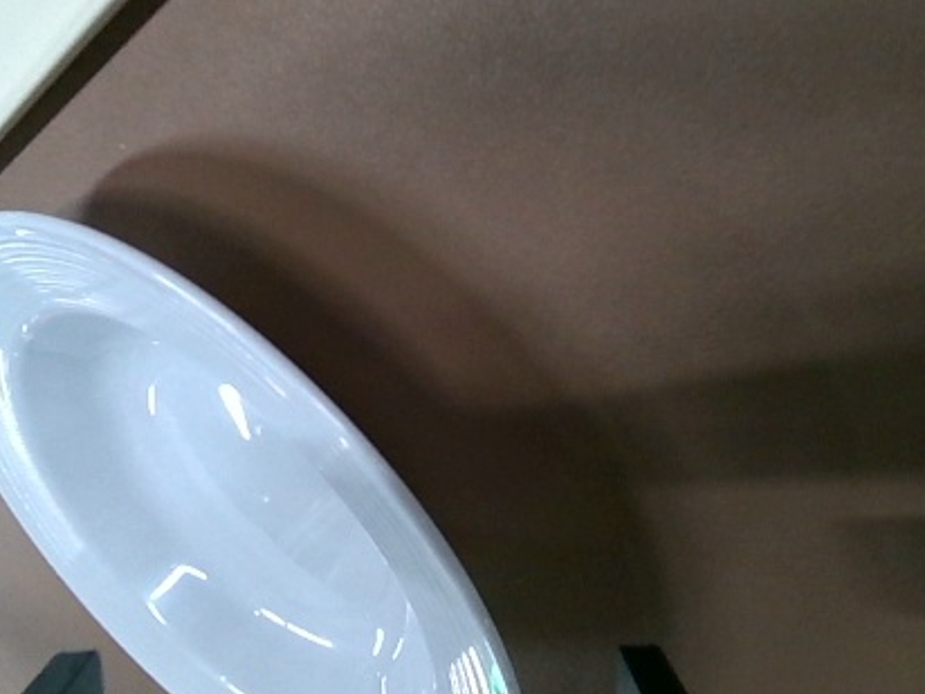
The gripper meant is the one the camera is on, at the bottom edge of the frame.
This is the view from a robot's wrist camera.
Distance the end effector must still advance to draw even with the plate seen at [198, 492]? 130 millimetres.
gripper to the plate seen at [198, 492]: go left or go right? Should be left.
